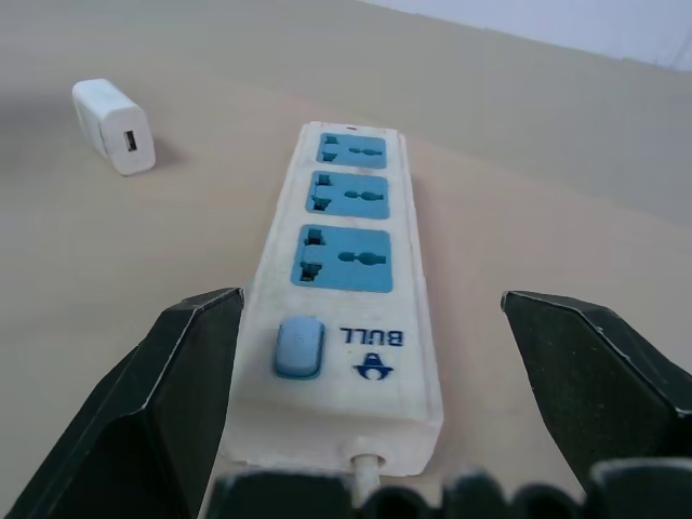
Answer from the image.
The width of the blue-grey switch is 12 mm.
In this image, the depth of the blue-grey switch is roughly 112 mm.
